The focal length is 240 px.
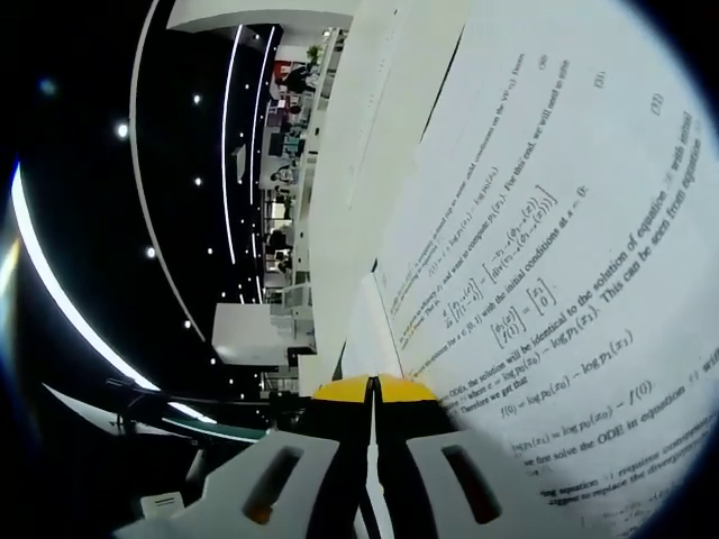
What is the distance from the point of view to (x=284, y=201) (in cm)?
523.8

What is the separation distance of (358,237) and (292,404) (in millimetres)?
494

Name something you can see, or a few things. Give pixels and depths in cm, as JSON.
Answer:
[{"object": "printed page", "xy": [538, 281], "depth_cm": 4.6}]

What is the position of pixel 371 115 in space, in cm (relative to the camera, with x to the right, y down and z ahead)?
(0.2, -16.5, 20.5)

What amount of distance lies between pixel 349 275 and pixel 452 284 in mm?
189

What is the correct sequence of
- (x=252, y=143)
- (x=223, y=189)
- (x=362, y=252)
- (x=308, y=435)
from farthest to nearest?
(x=252, y=143)
(x=223, y=189)
(x=362, y=252)
(x=308, y=435)

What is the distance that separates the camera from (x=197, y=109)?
245.2cm

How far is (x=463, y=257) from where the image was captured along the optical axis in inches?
2.99

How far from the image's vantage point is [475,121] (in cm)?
6.6

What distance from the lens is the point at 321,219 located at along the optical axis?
1.747 ft

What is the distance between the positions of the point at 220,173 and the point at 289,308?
10.706 feet

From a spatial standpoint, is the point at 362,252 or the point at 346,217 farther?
the point at 346,217

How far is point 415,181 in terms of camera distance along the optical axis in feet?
0.36

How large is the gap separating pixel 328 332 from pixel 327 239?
17.1cm

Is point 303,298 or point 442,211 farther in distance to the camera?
point 303,298

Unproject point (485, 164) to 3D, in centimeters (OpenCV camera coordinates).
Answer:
(3.8, -3.6, 6.4)

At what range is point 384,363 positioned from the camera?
13.7 cm

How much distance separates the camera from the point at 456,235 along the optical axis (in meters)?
0.08
